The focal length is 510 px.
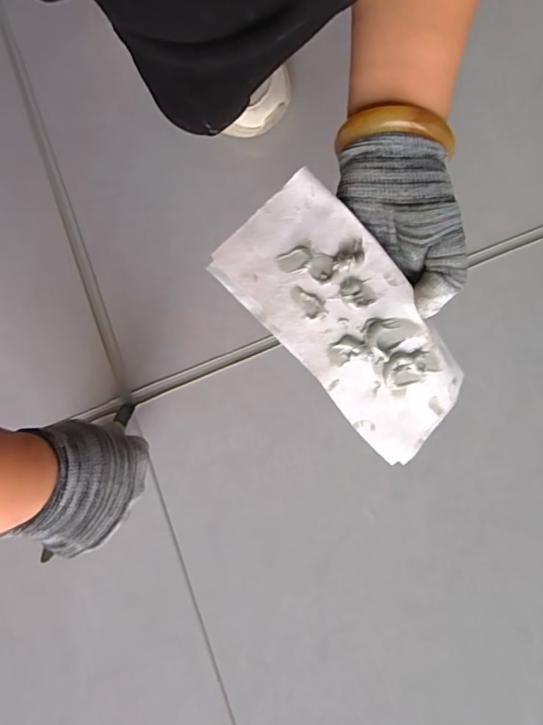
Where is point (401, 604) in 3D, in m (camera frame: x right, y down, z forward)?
(0.106, 0.190, 0.422)

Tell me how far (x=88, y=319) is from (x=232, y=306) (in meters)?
0.132

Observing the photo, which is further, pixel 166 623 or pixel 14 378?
pixel 14 378

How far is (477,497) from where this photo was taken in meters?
0.428

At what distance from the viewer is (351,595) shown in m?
0.427

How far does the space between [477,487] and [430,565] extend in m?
0.074

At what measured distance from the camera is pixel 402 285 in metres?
0.302

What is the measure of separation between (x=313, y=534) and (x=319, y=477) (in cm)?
4.6

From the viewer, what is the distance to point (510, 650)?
1.348 feet

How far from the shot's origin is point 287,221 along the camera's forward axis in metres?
0.294

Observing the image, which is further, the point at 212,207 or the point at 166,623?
the point at 212,207

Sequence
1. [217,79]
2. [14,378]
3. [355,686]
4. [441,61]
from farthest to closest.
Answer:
1. [14,378]
2. [355,686]
3. [217,79]
4. [441,61]

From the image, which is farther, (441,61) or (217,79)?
(217,79)

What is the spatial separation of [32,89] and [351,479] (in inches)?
19.56

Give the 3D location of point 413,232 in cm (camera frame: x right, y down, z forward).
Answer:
(8.4, -7.7, 28.9)

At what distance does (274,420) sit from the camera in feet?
1.475

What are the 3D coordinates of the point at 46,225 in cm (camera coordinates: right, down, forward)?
(-21.5, -13.5, 49.3)

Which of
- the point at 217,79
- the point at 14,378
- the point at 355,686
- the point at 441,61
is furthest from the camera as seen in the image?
the point at 14,378

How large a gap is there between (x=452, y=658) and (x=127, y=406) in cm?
33.1

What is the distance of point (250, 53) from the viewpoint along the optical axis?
10.06 inches

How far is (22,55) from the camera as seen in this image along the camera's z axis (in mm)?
520

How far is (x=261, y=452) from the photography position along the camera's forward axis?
450 mm

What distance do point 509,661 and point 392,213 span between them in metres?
0.359
